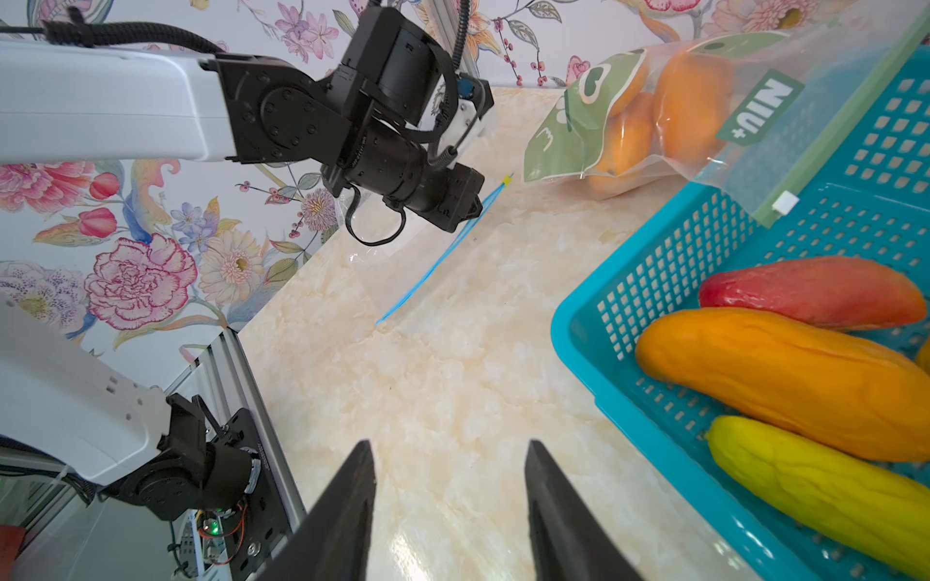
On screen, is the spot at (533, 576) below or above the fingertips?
below
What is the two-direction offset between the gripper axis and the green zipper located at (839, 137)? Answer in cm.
right 24.8 centimetres / up 7.0 centimetres
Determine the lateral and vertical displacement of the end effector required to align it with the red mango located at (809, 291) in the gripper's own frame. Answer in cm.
right 25.5 centimetres / down 2.5 centimetres
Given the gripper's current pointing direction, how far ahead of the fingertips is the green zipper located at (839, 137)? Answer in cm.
16.5 centimetres
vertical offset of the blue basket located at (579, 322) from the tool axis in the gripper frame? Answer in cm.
down 5.2 centimetres
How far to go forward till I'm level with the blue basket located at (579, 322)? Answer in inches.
5.8 inches
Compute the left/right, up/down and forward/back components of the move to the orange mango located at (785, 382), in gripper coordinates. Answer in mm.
right 206 millimetres / down 57 millimetres / forward 94 millimetres
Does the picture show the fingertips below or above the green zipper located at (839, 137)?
below
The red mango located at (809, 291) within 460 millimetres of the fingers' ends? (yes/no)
yes
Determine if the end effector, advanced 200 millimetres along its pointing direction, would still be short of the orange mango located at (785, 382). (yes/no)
no
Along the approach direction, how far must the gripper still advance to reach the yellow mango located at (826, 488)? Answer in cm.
5.5 centimetres
